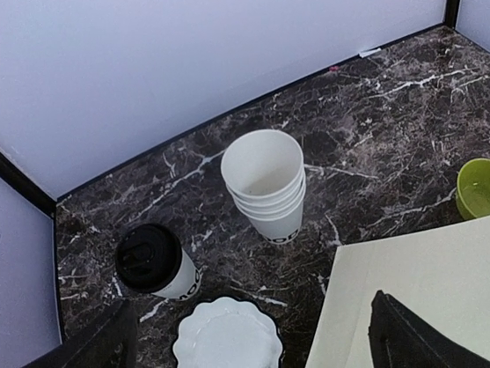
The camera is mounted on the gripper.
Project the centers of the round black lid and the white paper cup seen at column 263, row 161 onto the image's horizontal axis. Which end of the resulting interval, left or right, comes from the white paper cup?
right
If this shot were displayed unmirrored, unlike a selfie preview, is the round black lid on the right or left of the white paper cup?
left
